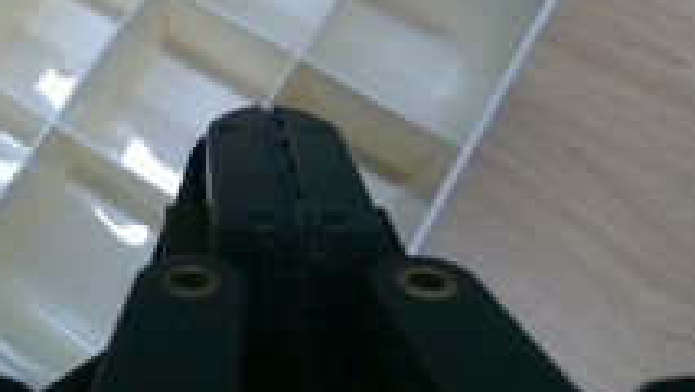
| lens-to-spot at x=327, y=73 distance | 9.3 in |
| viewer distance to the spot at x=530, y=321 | 10.9 in |
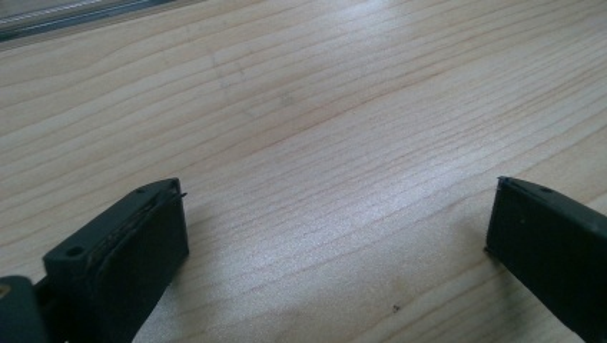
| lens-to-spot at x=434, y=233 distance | 3.9 in |
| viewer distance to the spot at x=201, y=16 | 5.7 in |
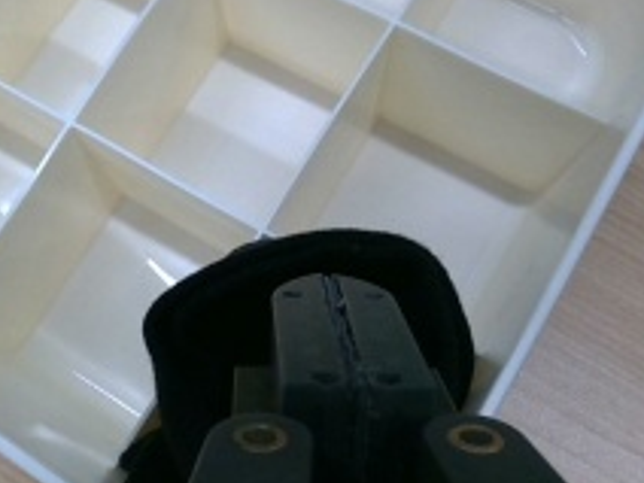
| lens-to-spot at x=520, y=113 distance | 6.8 in |
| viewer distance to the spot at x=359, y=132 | 7.9 in |
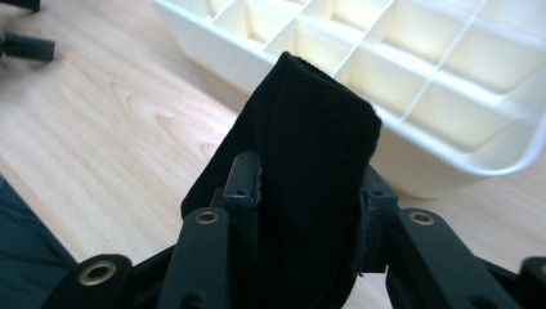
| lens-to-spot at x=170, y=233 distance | 8.5 in |
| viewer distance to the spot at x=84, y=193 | 9.3 in |
